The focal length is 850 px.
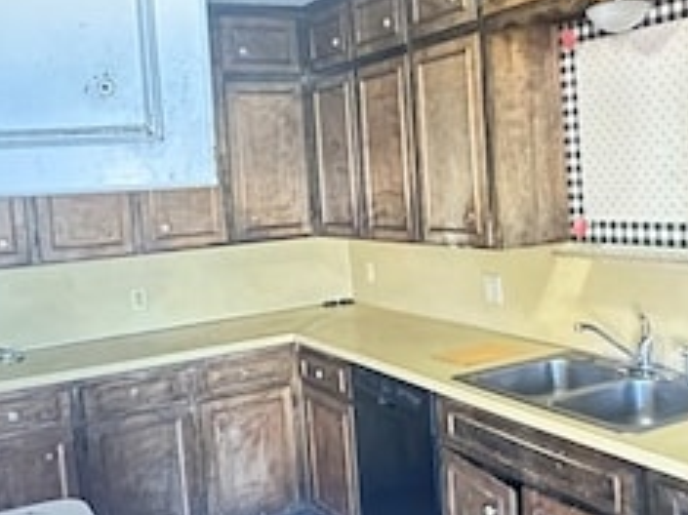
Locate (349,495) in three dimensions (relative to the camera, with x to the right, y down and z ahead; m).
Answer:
(0.04, 1.02, 3.65)

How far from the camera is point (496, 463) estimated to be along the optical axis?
2583 millimetres

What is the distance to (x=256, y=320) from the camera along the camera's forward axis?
14.2ft

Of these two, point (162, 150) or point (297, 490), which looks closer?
point (162, 150)

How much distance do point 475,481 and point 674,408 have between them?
2.17 ft

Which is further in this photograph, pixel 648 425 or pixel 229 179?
pixel 229 179

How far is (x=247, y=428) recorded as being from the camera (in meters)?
3.90

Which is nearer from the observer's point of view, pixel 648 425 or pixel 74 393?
pixel 648 425

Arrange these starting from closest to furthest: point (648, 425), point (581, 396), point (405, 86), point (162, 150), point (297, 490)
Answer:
point (162, 150), point (648, 425), point (581, 396), point (405, 86), point (297, 490)

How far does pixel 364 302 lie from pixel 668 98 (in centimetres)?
227

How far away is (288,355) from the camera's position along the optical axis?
13.0ft

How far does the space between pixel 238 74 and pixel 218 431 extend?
1.62 m

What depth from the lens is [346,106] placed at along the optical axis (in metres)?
3.71

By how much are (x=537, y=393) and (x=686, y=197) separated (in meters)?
0.81

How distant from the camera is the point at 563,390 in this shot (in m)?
2.86

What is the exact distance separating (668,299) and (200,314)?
2.46m

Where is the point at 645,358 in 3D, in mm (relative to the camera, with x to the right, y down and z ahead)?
(976, 325, 2667)

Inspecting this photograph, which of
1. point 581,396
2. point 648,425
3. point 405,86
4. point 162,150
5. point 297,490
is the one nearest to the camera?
point 162,150

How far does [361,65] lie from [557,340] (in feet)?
4.60

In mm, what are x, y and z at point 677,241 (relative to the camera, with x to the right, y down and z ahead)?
(1047, -50, 2577)

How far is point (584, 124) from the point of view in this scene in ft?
9.42

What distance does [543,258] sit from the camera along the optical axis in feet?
10.4

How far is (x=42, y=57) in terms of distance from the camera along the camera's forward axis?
0.87 metres
